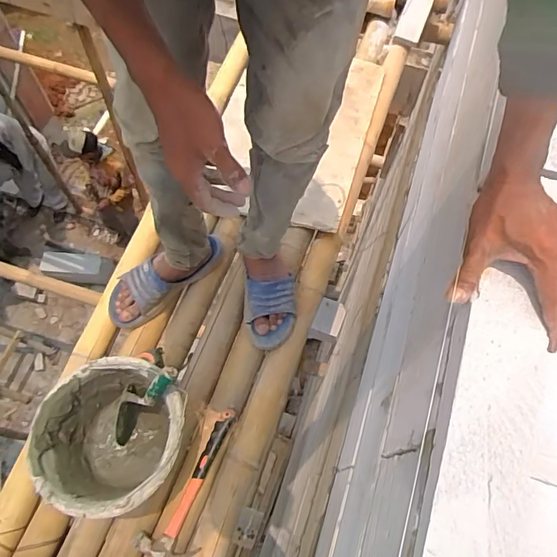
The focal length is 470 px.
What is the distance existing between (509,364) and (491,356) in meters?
0.02

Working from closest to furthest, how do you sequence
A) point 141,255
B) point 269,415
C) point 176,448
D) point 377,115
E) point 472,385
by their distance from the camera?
point 472,385 < point 176,448 < point 269,415 < point 141,255 < point 377,115

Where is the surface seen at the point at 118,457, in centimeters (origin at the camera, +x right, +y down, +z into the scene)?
(-29.9, 33.5, 87.0)

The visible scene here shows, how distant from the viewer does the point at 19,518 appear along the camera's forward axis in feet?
2.80

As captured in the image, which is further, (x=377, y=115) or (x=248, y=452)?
(x=377, y=115)

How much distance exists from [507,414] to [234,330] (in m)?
0.69

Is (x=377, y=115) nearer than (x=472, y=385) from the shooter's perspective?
No

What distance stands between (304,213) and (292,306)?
252mm

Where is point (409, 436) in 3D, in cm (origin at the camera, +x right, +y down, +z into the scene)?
(14.7, 17.8, 52.3)

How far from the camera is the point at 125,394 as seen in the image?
81.6 centimetres

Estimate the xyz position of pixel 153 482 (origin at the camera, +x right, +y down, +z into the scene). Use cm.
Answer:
(-19.6, 32.0, 72.9)

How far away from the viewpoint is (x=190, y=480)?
34.45 inches

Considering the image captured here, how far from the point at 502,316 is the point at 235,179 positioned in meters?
0.30

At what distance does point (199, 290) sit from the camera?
41.62 inches

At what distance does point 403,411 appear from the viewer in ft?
1.91

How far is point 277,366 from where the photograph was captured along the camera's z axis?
1001mm

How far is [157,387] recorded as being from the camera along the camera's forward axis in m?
0.77

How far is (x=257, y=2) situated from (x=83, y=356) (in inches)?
29.90

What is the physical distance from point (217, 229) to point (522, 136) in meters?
0.82

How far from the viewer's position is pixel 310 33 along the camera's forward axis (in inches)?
21.19

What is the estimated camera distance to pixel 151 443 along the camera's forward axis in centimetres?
88.6

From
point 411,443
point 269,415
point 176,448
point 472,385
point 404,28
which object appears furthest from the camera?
point 404,28

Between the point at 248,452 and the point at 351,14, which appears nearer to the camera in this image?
the point at 351,14
